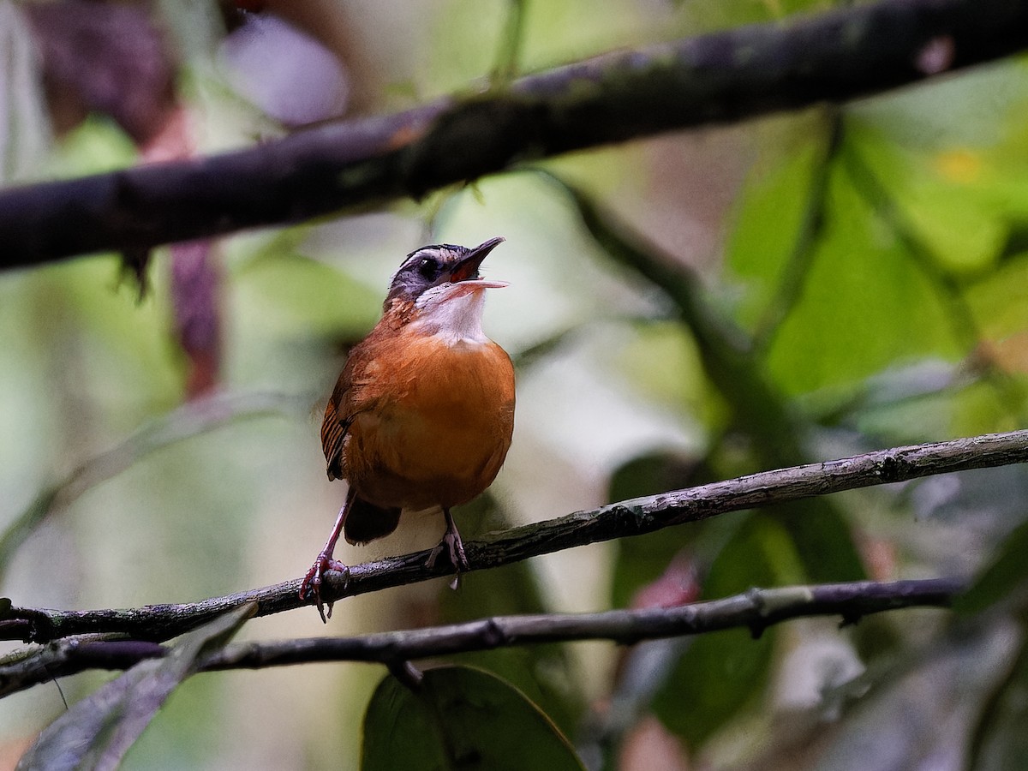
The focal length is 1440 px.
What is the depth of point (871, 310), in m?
0.584
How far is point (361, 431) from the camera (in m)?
0.436
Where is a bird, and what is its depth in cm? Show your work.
Pixel: (417, 406)
Opposite edges: (325, 618), (467, 248)
Size in pixels = √((467 - 325)² + (618 - 248)²) = 396 px
Physical size ≈ 12.0 cm
Distance = focal length × physical size / size in pixels = 1440 × 12.0 / 396 = 43.6 cm
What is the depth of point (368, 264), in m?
0.634
